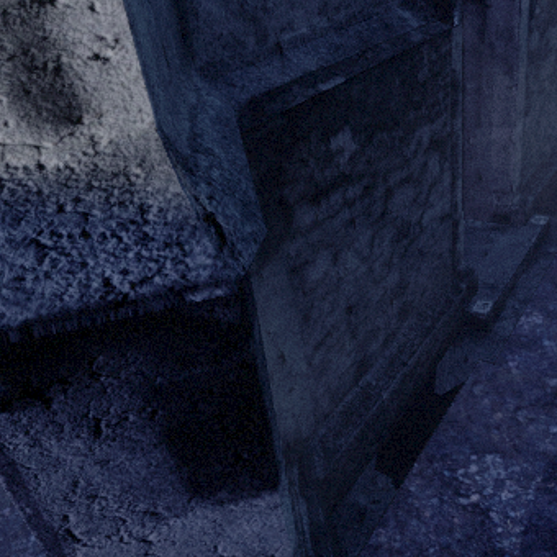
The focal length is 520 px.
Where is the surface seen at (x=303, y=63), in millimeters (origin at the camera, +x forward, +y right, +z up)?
(2613, 116, 1075)

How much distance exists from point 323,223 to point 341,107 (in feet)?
1.94

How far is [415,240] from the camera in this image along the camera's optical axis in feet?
12.2

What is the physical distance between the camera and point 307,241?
8.70 feet

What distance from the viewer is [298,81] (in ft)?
8.19

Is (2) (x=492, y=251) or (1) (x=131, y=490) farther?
(2) (x=492, y=251)

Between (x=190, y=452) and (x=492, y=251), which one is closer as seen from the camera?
(x=190, y=452)

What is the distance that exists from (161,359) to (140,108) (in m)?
0.51

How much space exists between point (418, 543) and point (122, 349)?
2.63 m

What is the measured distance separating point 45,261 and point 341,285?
2236mm

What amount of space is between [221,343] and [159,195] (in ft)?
1.11

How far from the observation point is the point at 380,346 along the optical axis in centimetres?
360

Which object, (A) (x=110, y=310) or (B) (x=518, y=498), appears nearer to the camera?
(A) (x=110, y=310)

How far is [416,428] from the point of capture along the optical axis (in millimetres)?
3706

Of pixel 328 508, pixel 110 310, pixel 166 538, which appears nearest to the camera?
pixel 110 310

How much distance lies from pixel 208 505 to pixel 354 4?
2798 mm

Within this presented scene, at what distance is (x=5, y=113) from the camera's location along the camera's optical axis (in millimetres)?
933

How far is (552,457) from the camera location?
3.41 m

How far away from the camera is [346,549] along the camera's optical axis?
3033 mm

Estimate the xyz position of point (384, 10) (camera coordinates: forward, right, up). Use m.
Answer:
(3.30, 0.64, 1.67)

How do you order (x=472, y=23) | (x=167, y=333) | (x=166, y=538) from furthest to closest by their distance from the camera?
(x=472, y=23) > (x=166, y=538) > (x=167, y=333)

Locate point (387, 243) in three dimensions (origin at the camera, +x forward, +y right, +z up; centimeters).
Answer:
(339, 67, 23)

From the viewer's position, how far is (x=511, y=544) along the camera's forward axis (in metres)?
2.98
